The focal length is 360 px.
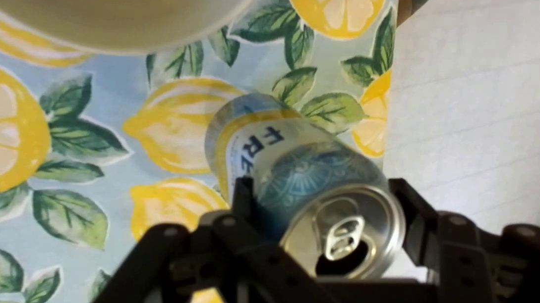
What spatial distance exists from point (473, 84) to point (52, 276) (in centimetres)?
163.1

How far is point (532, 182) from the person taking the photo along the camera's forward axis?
76.87 inches

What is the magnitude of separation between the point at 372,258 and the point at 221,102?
5.46 inches

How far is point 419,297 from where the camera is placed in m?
0.091

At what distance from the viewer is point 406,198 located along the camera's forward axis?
146mm

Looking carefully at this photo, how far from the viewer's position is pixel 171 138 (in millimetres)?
237

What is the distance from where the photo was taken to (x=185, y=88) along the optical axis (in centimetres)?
22.8

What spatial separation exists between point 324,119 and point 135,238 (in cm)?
16.4

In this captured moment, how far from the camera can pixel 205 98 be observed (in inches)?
9.29

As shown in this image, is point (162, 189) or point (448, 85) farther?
point (448, 85)

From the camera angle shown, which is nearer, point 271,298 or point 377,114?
point 271,298

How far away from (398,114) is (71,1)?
1396 millimetres

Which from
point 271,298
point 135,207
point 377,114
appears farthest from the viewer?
point 377,114

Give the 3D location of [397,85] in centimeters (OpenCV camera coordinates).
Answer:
(46.8, -24.2, 136.5)

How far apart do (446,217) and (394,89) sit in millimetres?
1322

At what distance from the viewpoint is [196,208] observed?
10.45 inches

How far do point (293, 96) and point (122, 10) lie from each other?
0.427 feet

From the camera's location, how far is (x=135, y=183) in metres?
0.240

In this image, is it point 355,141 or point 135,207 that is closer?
point 135,207

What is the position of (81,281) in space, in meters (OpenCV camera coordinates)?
(-0.135, 0.093, 0.253)

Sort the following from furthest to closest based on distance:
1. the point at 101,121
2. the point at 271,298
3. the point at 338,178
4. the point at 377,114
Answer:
the point at 377,114 > the point at 101,121 > the point at 338,178 > the point at 271,298

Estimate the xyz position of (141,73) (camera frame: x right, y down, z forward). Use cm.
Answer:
(-7.7, -4.7, 21.5)

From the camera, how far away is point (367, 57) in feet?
0.885
